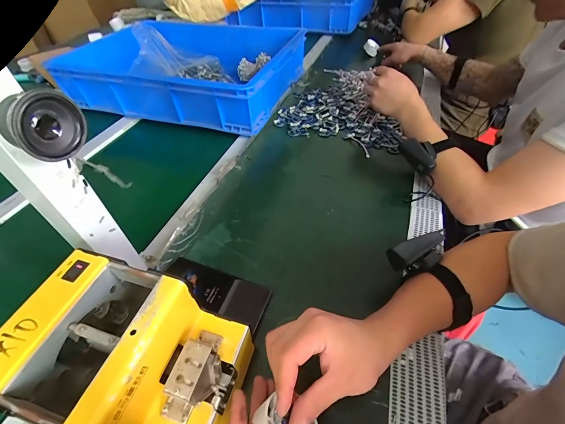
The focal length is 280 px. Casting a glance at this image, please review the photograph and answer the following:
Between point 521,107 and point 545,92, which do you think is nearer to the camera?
point 545,92

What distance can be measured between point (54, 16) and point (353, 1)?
6.283 feet

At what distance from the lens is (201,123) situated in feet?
2.244

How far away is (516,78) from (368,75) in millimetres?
374

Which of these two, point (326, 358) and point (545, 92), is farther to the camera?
point (545, 92)

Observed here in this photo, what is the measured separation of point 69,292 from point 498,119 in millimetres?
1302

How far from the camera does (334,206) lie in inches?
19.98

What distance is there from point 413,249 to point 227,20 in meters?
1.311

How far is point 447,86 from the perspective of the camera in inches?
33.19

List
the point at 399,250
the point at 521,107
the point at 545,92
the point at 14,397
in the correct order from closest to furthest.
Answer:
1. the point at 14,397
2. the point at 399,250
3. the point at 545,92
4. the point at 521,107

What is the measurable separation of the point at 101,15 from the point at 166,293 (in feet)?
7.485

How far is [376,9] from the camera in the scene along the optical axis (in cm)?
119.4

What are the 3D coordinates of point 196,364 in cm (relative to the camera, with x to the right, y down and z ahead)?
(-7.5, 13.4, 24.7)

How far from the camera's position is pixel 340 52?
3.566ft

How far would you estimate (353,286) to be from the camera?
420 mm

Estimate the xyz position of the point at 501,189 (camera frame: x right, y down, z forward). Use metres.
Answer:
(0.354, -0.037, 0.453)

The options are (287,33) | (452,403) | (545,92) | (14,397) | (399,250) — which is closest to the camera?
(14,397)

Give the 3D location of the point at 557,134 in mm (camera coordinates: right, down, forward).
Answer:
(382, -107, 389)

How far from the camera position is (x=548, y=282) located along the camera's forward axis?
11.53 inches

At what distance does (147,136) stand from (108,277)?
0.580 metres

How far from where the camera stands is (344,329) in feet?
0.844

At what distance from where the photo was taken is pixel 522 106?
55.9 centimetres

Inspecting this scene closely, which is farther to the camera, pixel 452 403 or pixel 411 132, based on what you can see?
pixel 411 132
